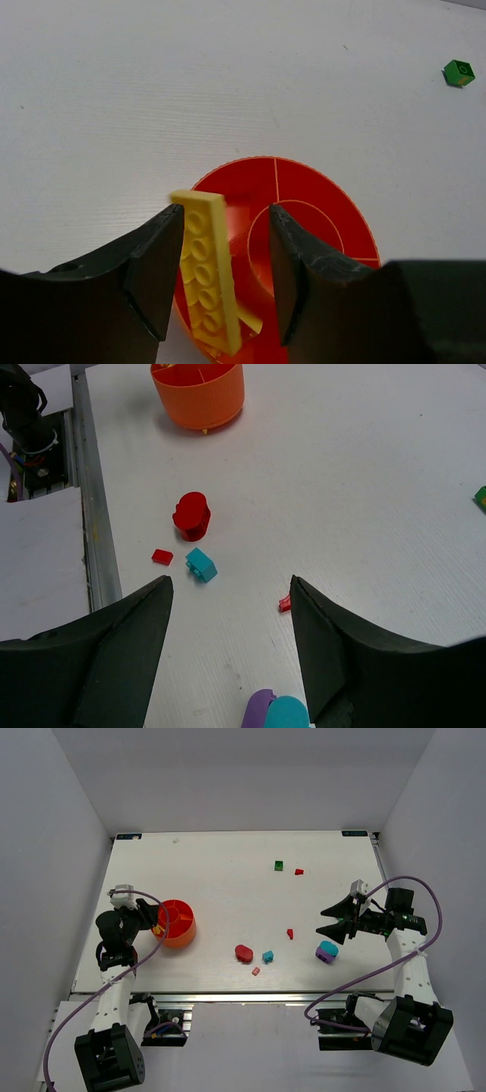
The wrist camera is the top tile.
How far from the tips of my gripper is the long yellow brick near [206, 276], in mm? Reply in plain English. The gap from the gripper tips to the long yellow brick near [206, 276] is around 36 mm.
